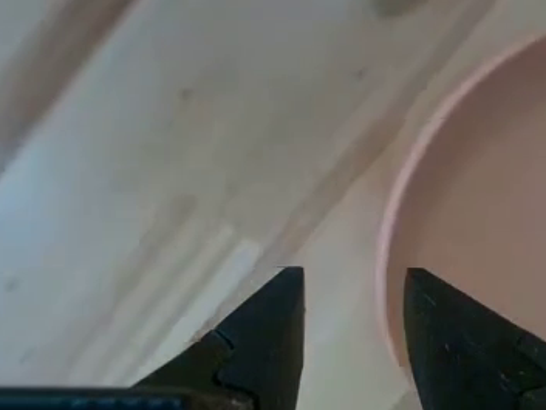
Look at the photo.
Pixel (x=453, y=339) sits 3.0 inches from the camera.
In camera coordinates, pixel (x=105, y=222) has a depth of 7.2 inches.
The z-distance from the camera to pixel (x=20, y=189) is 6.9 inches.
